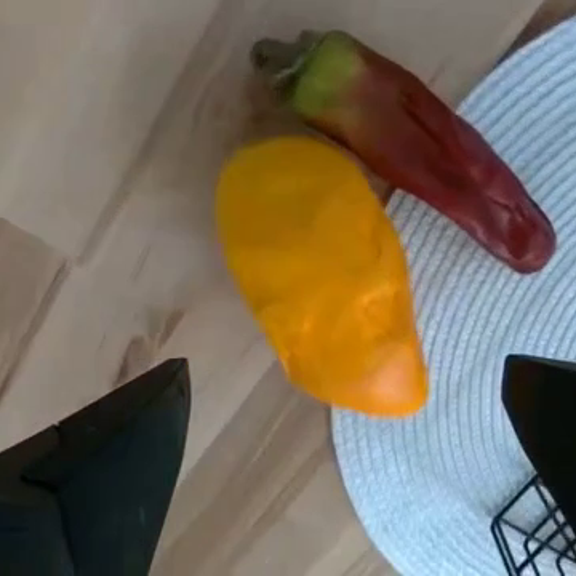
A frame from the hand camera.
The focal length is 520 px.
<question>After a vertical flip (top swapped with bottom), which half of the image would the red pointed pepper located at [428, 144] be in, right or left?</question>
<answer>right</answer>
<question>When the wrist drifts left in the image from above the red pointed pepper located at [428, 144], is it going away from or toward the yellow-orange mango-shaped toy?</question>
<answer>toward</answer>
